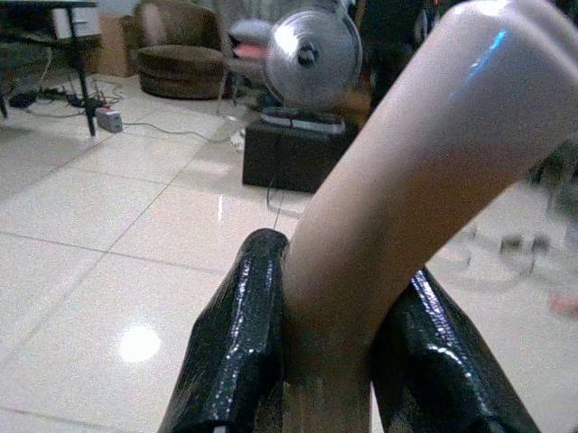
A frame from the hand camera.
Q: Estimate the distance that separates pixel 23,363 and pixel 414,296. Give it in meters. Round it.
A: Approximately 1.02 m.
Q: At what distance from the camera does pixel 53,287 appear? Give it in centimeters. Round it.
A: Depth: 98 cm.
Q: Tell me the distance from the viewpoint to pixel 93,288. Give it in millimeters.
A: Close to 995 mm.
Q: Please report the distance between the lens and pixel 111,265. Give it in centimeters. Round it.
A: Depth: 107 cm.
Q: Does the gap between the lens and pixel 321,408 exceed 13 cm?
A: nope
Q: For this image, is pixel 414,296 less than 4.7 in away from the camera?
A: yep
